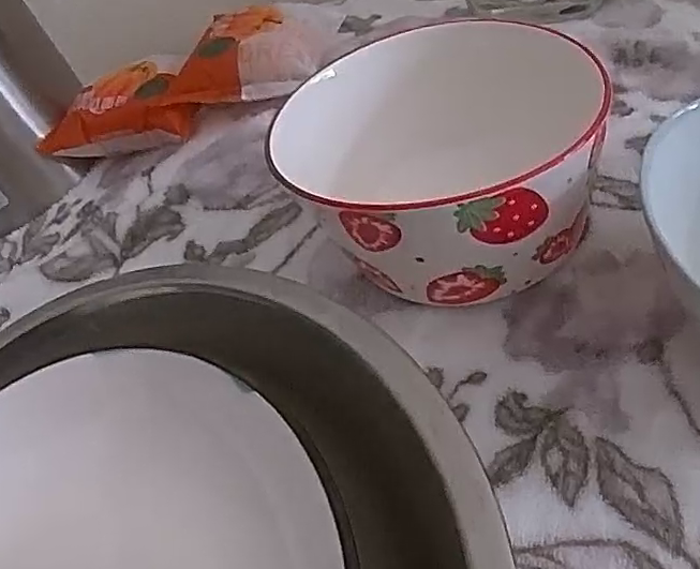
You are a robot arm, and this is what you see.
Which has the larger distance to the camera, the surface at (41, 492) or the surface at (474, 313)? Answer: surface at (474, 313)
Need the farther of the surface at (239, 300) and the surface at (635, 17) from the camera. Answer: surface at (635, 17)
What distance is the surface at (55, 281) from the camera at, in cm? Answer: 31.8
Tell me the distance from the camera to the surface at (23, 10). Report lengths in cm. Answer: 35.8
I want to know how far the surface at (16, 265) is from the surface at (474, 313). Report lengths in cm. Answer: 27.5
